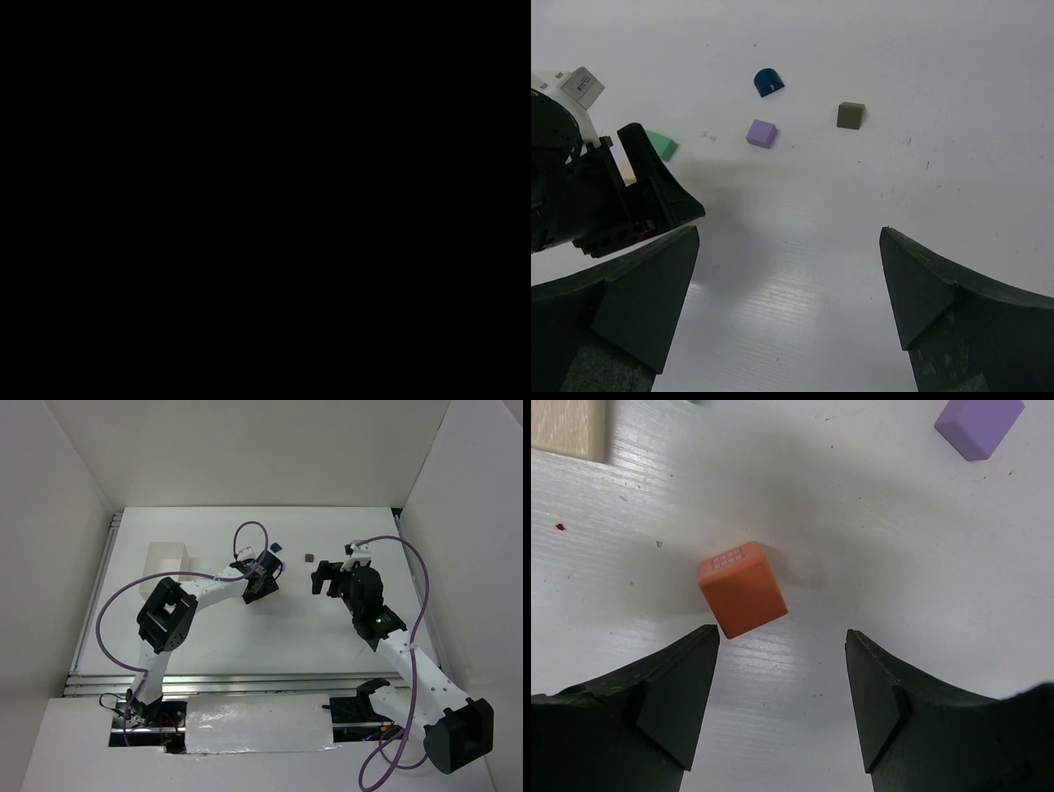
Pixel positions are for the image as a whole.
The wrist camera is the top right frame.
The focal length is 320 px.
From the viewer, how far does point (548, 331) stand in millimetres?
63

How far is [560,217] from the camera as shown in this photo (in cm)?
22.2

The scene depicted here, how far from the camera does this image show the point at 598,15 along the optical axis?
58.9 centimetres

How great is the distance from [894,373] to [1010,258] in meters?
0.162

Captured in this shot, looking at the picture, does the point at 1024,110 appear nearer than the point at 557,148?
No

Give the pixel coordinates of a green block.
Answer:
[660,145]

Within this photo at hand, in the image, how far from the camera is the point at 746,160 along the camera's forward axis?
1.355 ft

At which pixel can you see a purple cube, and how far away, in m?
(761, 133), 0.407 m

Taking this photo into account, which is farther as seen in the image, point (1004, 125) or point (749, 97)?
point (749, 97)

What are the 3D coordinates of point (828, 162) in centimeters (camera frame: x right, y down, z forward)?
(3.5, -3.7, 39.2)

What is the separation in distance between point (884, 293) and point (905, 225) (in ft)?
0.249

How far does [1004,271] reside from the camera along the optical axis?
314 millimetres

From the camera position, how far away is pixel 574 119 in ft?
0.626

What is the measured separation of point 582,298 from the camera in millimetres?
72

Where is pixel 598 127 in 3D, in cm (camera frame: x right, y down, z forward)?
(-30.4, -10.1, 48.0)

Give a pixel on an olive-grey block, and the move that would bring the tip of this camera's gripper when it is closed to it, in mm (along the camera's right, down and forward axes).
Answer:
(850,115), offset (70, -116, 250)

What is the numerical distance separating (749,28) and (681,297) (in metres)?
0.484

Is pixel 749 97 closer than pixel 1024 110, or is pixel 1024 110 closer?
pixel 1024 110

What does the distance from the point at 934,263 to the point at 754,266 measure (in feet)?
0.930

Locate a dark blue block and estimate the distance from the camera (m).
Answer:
[768, 82], 0.438 m

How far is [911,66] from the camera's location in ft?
1.397
